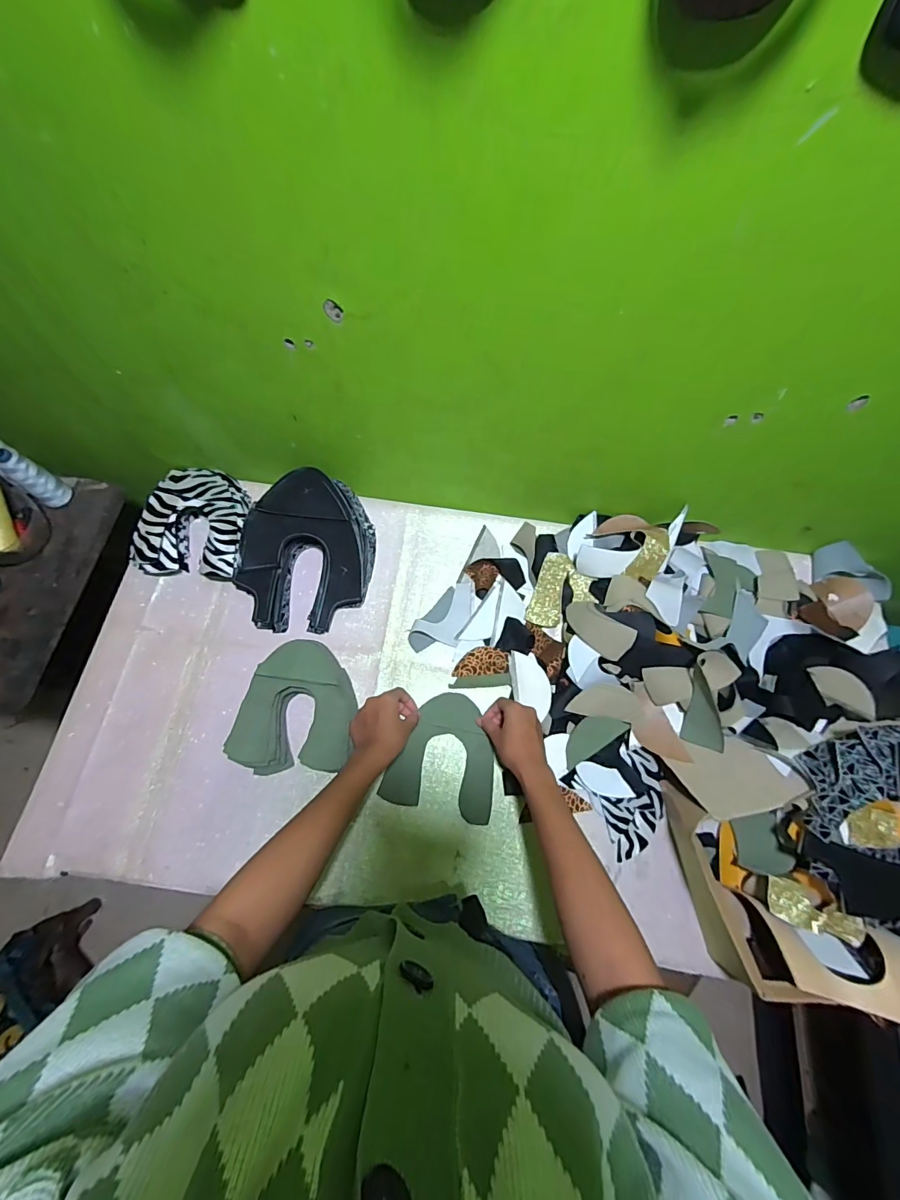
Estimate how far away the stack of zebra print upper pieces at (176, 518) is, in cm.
70.4
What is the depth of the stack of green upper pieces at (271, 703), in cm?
62.1
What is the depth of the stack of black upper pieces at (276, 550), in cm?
68.1
